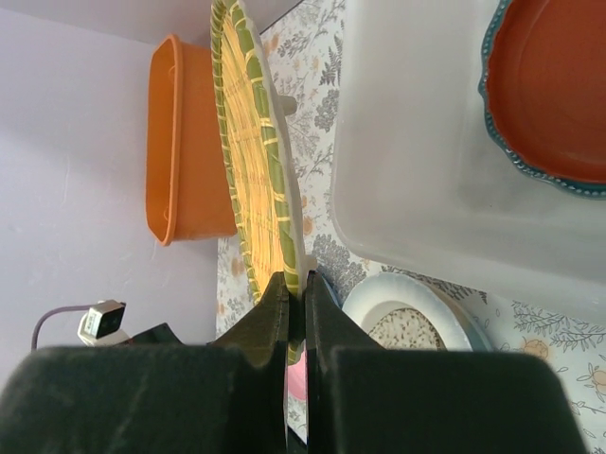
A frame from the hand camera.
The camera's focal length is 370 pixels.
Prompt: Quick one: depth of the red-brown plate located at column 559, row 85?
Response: 0.251 metres.

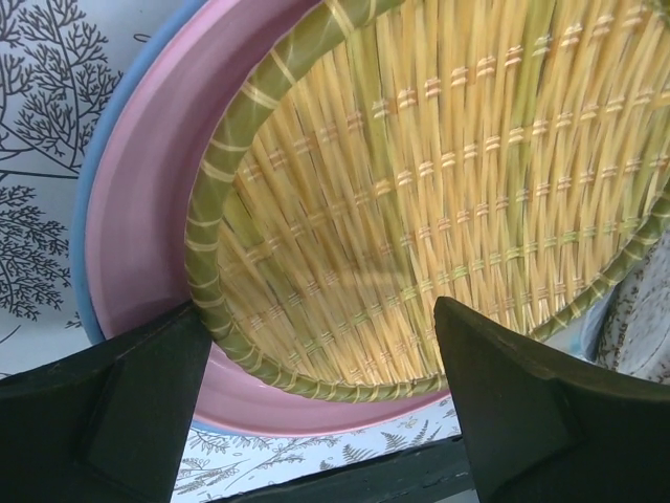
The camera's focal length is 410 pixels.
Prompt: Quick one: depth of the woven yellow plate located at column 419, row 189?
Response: 0.135 metres.

